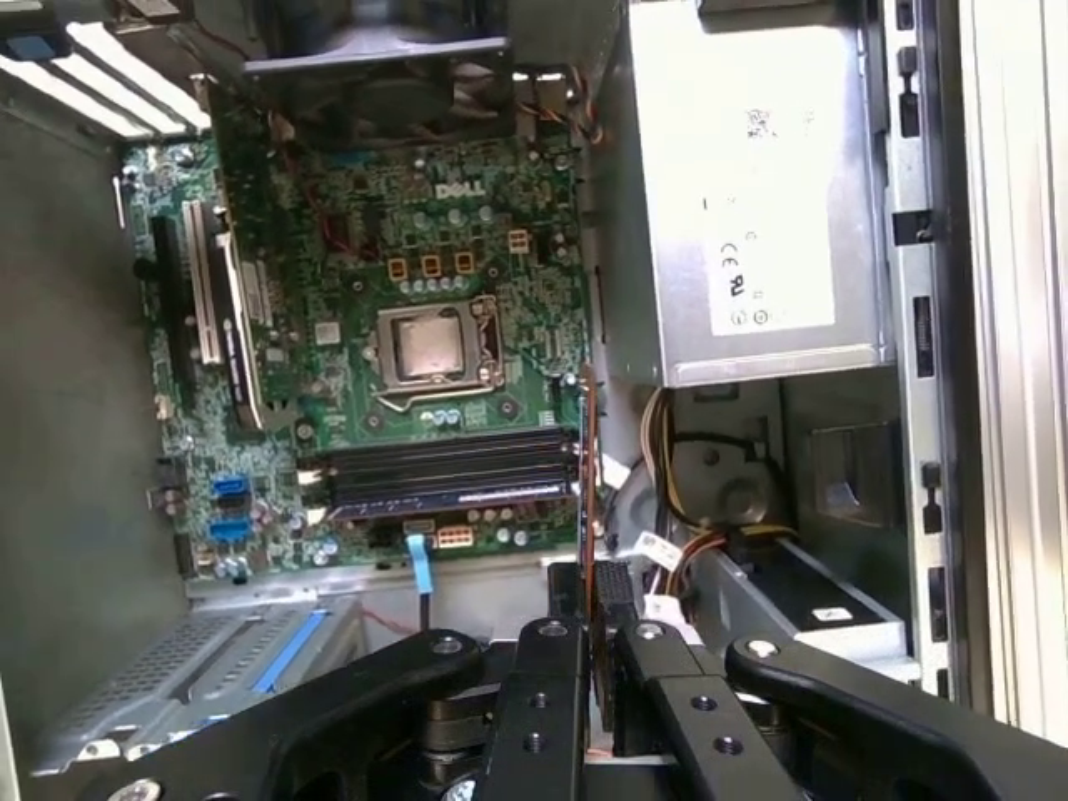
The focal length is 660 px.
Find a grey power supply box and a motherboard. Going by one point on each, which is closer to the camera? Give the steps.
Grey power supply box: at (740, 217), depth ≈ 22.3 cm
Motherboard: at (369, 326), depth ≈ 36.5 cm
Comparison: 22.3 < 36.5
Closer: grey power supply box
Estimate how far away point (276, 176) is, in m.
0.35
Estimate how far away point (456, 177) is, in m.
0.36
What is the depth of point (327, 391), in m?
0.37
